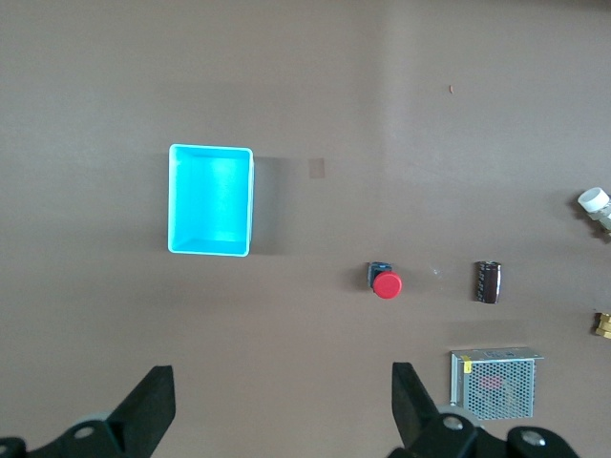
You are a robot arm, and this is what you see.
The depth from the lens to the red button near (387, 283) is 50 cm.
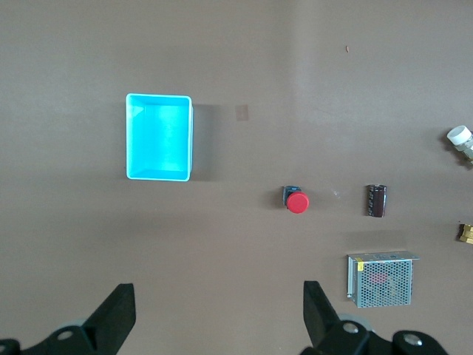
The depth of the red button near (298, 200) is 50 cm.
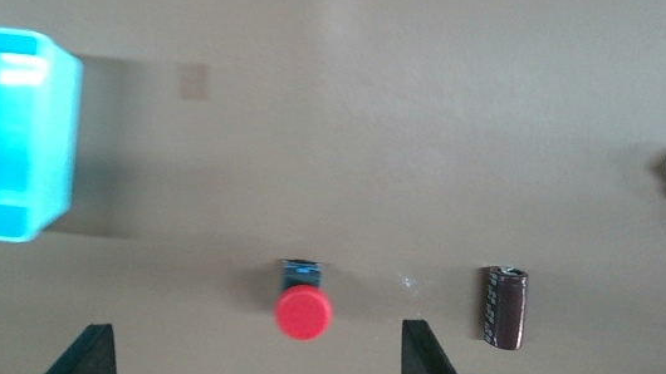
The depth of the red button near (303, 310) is 33 cm.
